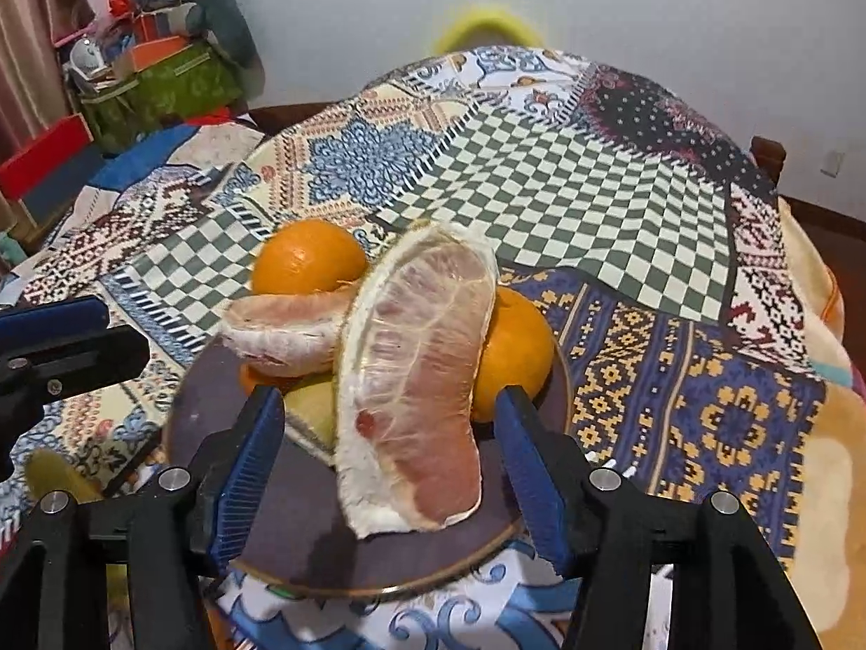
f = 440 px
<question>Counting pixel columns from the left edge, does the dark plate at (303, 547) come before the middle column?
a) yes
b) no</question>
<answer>a</answer>
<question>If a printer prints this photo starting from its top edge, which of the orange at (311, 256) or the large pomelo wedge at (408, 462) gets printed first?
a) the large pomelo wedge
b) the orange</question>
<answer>b</answer>
